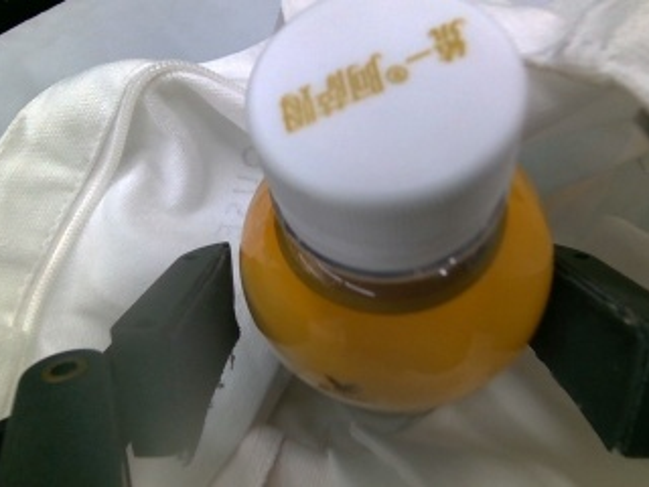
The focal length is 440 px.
Let me know the depth of the smooth orange bottle at (398, 313).
[a] 0.15 m
[b] 0.09 m
[c] 0.04 m
[d] 0.06 m

[d] 0.06 m

What's the camera's distance to the round white cap at (388, 112)?
[a] 0.01 m
[b] 0.03 m
[c] 0.04 m

[c] 0.04 m

depth check: the spot at (560, 157) beyond the spot at (378, 55)?
[a] Yes
[b] No

[a] Yes

Which is the more faraway one, the spot at (205, 443) or the spot at (252, 276)?
[a] the spot at (205, 443)
[b] the spot at (252, 276)

[a] the spot at (205, 443)

Is the spot at (605, 248) more remote from the camera than the spot at (276, 327)?
[a] No
[b] Yes

[b] Yes

